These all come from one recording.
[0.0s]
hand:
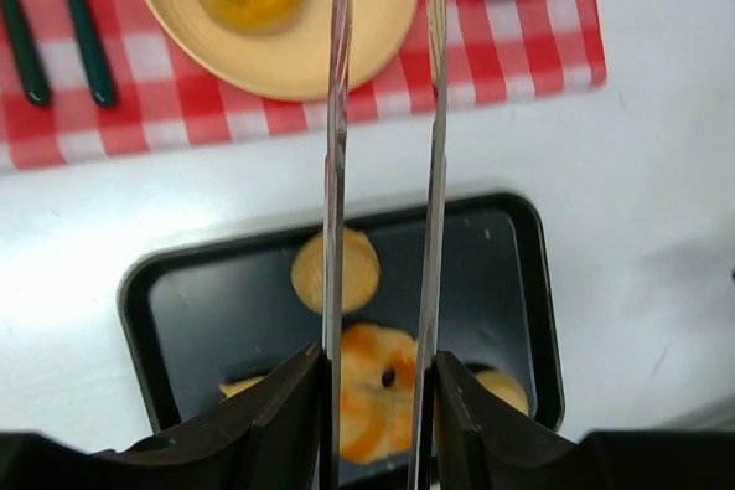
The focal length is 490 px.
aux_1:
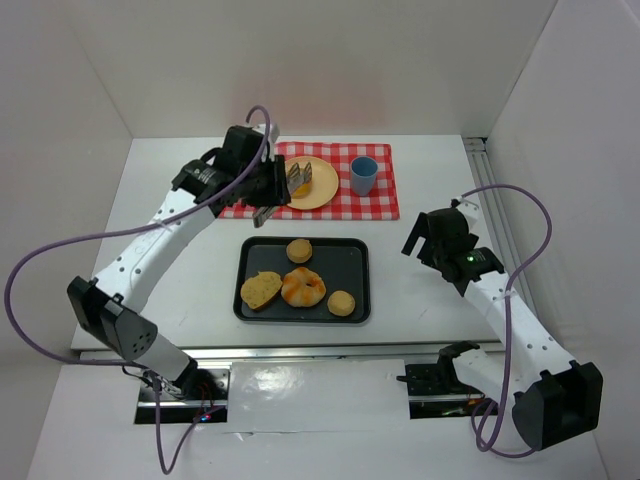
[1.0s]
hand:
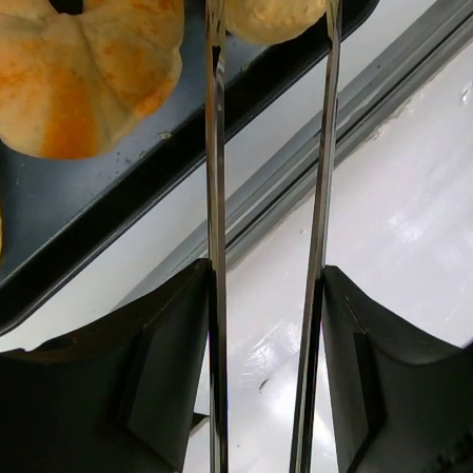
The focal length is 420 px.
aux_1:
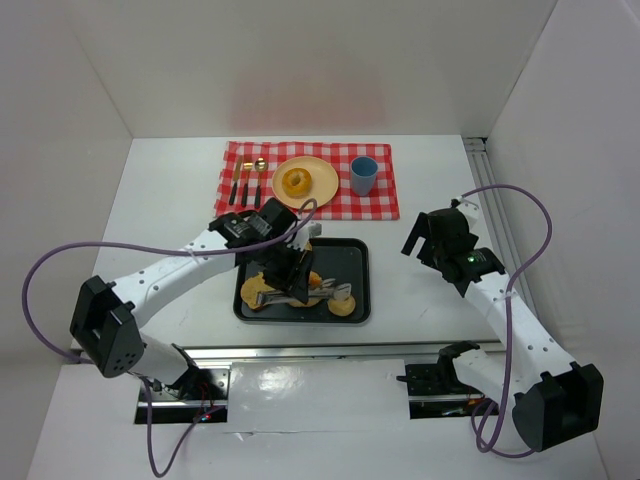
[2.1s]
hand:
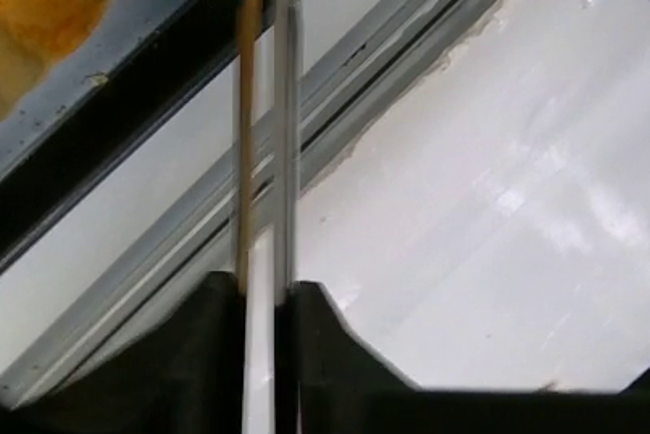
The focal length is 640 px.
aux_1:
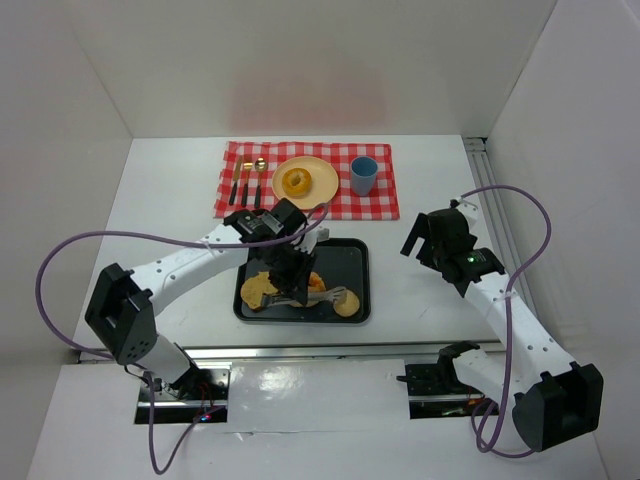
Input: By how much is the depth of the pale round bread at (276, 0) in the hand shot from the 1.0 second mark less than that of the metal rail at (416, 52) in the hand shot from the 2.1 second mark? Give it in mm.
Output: 96 millimetres.
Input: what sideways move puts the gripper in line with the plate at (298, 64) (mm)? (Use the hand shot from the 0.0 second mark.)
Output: Left 69 millimetres.
